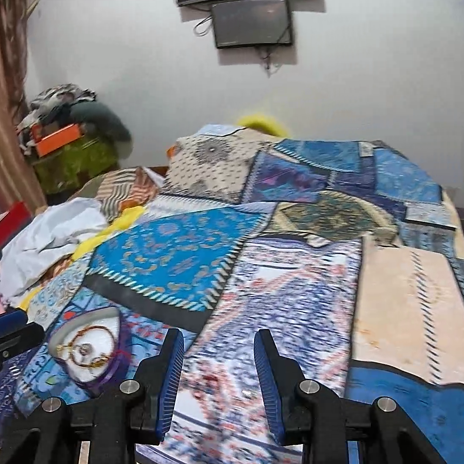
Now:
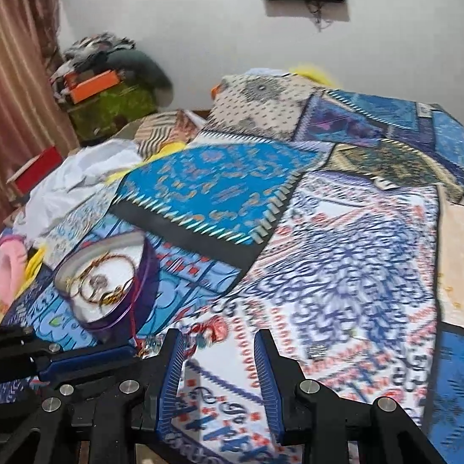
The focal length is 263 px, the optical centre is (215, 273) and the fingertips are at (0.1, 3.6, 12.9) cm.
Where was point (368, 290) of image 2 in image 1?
[288, 345]
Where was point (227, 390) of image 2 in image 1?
[189, 421]
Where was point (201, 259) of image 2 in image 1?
[164, 326]
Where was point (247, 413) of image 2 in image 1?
[205, 437]
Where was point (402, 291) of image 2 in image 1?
[319, 340]
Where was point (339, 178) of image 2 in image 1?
[276, 242]
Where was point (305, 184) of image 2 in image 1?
[247, 252]
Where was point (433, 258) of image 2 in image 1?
[351, 308]
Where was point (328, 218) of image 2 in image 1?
[265, 282]
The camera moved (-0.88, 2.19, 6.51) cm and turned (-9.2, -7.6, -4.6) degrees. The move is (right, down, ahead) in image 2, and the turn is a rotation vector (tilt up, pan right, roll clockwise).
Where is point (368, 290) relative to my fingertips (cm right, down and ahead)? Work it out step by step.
Match in image 1: (288, 345)
Lens distortion: too large to triangulate
Depth by eye ≈ 14.2 cm
Right of the camera ≈ 9.4 cm
Down from the camera ≈ 1.0 cm
Offset = (right, down, depth) − fingertips = (9.4, 1.0, 14.2) − (0.1, 3.6, 12.9) = (9.3, -2.6, 1.3) cm
Between the fingers? no
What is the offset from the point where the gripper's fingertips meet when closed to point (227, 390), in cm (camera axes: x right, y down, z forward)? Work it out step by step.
Match in image 1: (189, 421)
Lens distortion: too large to triangulate
Depth by eye ≈ 12.6 cm
Right of the camera ≈ 0.6 cm
Down from the camera ≈ 6.0 cm
Offset = (right, down, depth) − fingertips = (0.6, 6.0, 12.6) − (0.1, 3.6, 12.9) = (0.5, 2.4, -0.3) cm
Between the fingers? no
